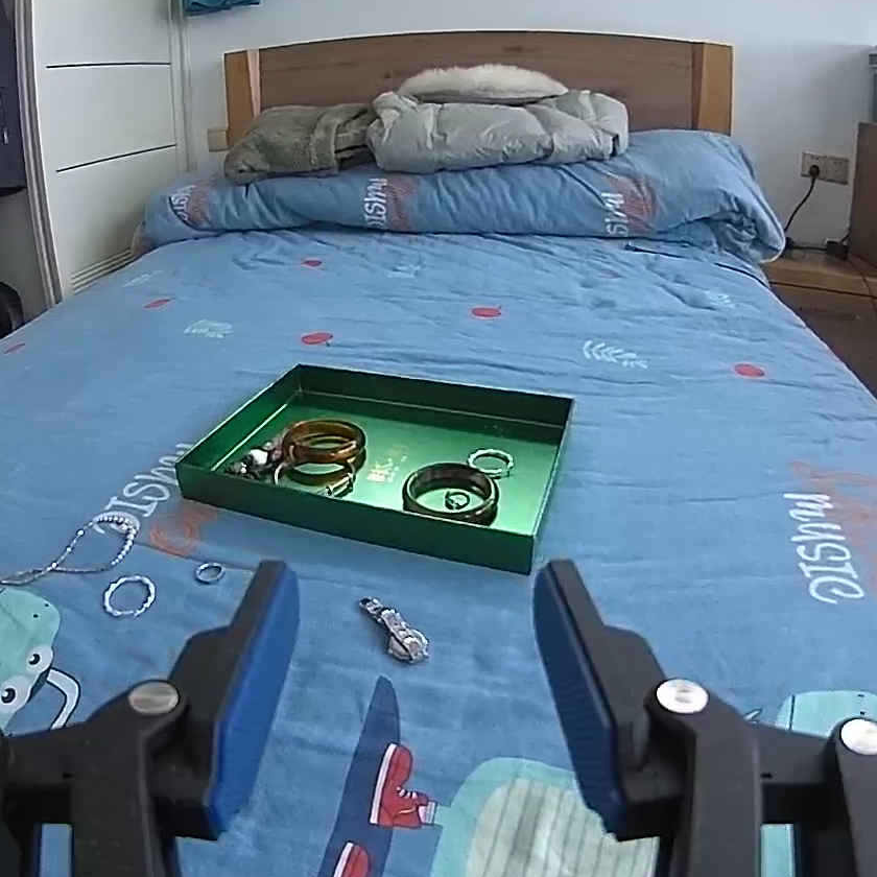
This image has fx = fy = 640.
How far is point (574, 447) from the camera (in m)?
0.586
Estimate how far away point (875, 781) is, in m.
0.054
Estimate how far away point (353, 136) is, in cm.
144.5
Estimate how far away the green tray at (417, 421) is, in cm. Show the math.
Real size ≈ 30.5 cm
Edge pixels: (219, 424), (552, 487)
Size in the image = sqrt((552 - 219)^2 + (487 - 424)^2) = 339 px
Depth = focal length * real size / size in the image = 640 * 30.5 / 339 = 57.6 cm
